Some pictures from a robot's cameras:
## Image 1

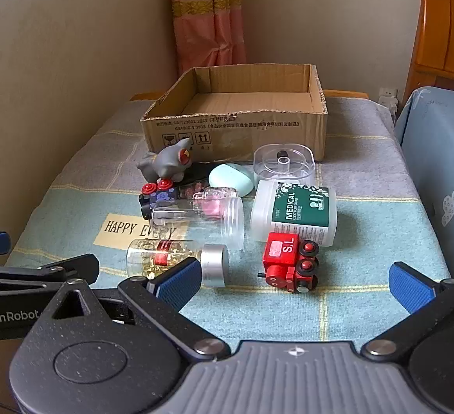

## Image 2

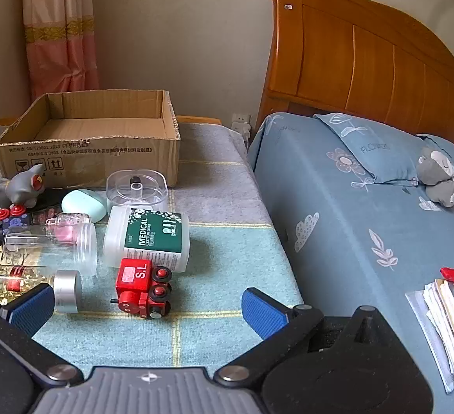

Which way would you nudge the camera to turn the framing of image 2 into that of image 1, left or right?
Left
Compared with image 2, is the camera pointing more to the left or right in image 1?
Left
